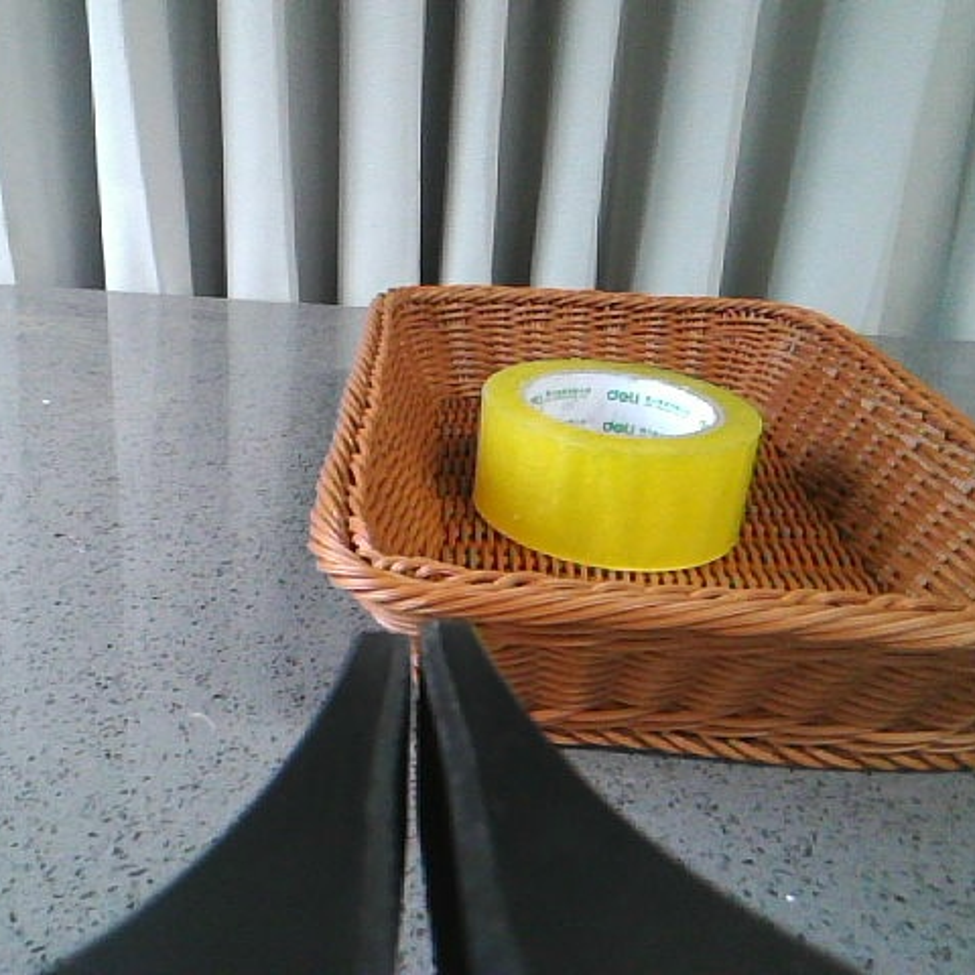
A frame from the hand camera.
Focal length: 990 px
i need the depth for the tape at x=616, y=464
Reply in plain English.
That's 354 millimetres.

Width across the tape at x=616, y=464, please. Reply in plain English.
About 105 millimetres, judging by the image.

